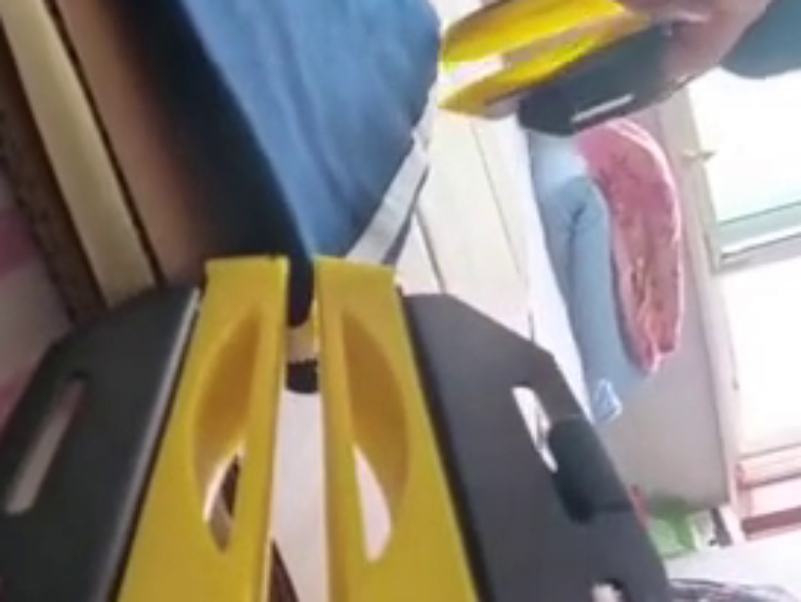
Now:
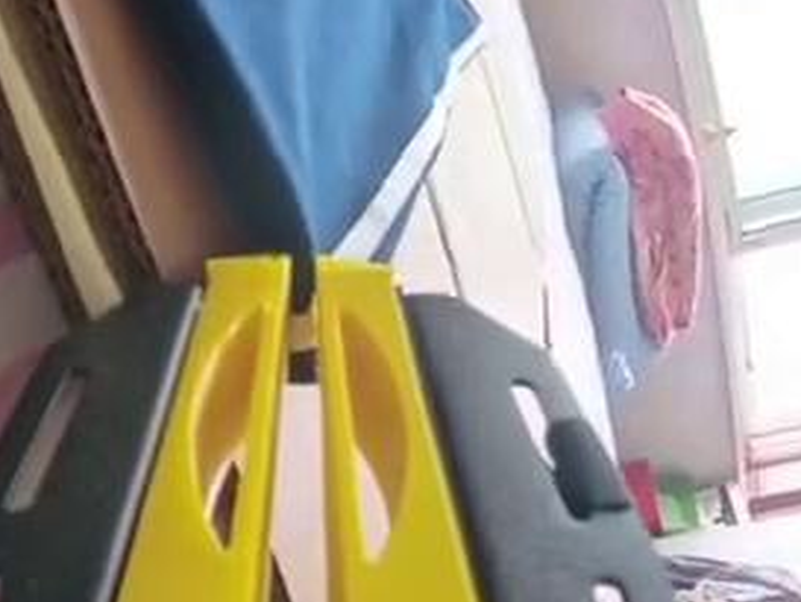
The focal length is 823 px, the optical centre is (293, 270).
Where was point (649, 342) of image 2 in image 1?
[635, 366]
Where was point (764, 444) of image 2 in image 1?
[754, 464]
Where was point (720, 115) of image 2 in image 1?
[697, 139]
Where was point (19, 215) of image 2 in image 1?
[22, 222]
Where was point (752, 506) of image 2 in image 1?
[746, 526]
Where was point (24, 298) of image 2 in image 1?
[26, 303]
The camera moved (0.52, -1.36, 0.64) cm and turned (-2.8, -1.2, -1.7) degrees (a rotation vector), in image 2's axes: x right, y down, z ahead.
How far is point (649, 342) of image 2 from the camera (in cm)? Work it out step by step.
In image 1: (635, 366)
Lens distortion: too large to triangulate
Estimated depth ≈ 266.3 cm
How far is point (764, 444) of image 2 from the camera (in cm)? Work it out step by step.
In image 1: (754, 464)
Lens distortion: too large to triangulate
Estimated depth ≈ 357.2 cm
